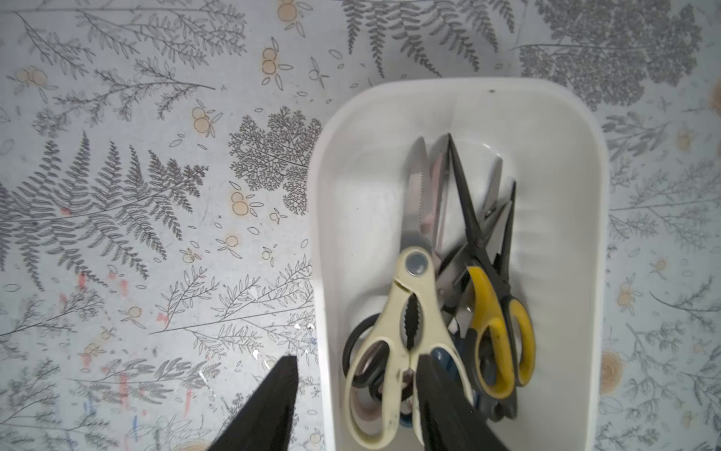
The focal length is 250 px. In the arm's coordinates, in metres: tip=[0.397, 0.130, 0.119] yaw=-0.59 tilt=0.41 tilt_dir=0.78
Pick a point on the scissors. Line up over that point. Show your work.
Scissors: at (414, 280)
Where the gripper would land: (347, 284)
Error right in the image: about 0.044 m
Error up in the image: about 0.011 m
Image right, in the arm's axes = (cos(yaw), sin(yaw)) = (cos(-0.59), sin(-0.59)) = (0.831, -0.556)
Image up, in the arm's axes = (-sin(yaw), cos(yaw)) = (0.556, 0.831)
Move = error right * image right + error up * image up = 0.044 * (0.831, -0.556) + 0.011 * (0.556, 0.831) = (0.043, -0.015) m
Target = tip + move = (0.397, 0.130) + (0.043, -0.015) = (0.440, 0.115) m
Length of the move = sqrt(0.043^2 + (-0.015)^2) = 0.046 m
Lined up to begin with (within 0.02 m)? 0.046 >= 0.02, so no
